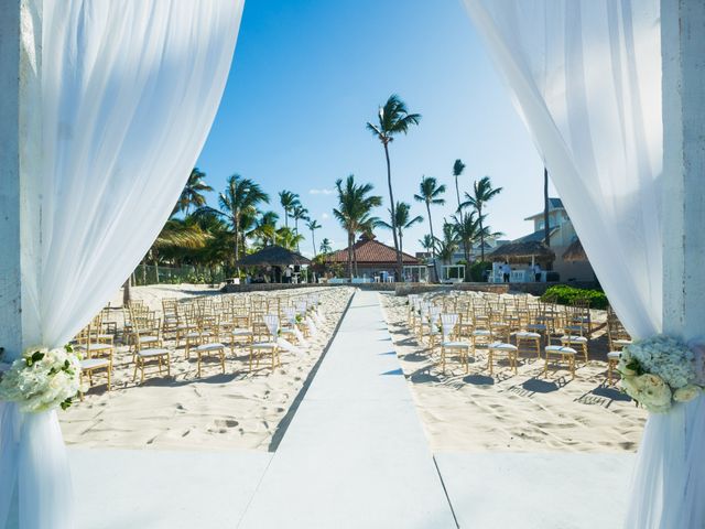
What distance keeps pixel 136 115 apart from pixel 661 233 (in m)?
3.40

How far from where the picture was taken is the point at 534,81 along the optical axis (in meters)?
2.24

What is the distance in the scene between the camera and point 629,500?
1990 millimetres

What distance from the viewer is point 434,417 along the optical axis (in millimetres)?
4309

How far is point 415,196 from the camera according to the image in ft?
133

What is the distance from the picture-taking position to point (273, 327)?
6.94 meters

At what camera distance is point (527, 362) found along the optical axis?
24.1 feet

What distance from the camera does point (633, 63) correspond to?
217 centimetres

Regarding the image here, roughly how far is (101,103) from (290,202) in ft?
170

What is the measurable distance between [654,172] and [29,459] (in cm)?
403

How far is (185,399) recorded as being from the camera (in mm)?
4973

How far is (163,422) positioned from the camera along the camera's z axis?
4164 mm

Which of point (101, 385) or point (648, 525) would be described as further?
point (101, 385)

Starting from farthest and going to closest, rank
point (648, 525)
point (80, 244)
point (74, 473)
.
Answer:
1. point (74, 473)
2. point (80, 244)
3. point (648, 525)

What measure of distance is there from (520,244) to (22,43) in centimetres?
2490

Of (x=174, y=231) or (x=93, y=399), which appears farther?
(x=174, y=231)

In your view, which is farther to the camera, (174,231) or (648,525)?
(174,231)

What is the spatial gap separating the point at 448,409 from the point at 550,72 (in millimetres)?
3870

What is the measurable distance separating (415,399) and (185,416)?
118 inches

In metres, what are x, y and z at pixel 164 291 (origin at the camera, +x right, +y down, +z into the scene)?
(-12.15, 1.75, 23.00)

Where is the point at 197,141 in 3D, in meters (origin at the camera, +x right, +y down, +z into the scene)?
(-1.13, -0.89, 2.59)

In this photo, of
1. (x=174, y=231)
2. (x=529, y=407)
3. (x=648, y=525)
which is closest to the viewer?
(x=648, y=525)

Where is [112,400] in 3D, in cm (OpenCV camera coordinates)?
(-336, 191, 499)
